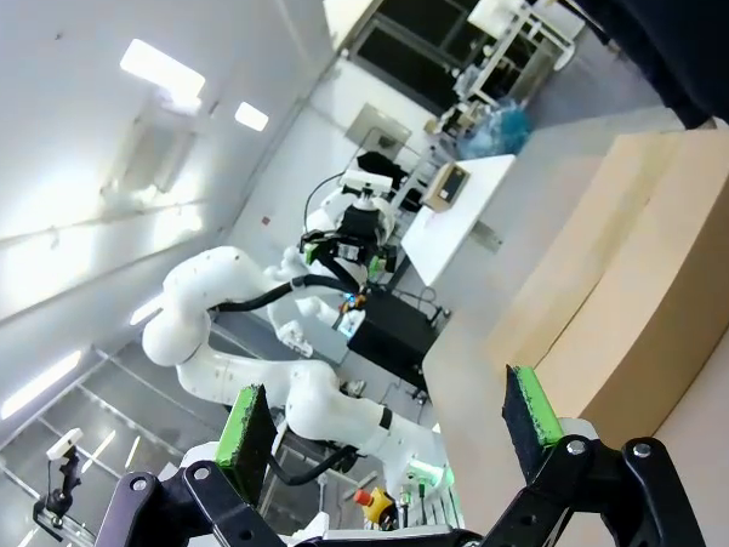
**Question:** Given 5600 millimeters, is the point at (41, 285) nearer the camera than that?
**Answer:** yes

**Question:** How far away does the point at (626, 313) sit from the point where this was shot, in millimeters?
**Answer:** 345 millimeters

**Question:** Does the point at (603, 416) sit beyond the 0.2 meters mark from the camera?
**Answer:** yes

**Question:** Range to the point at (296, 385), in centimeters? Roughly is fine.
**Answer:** 87 centimeters

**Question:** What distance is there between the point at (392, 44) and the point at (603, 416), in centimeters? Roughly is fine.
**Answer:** 564 centimeters

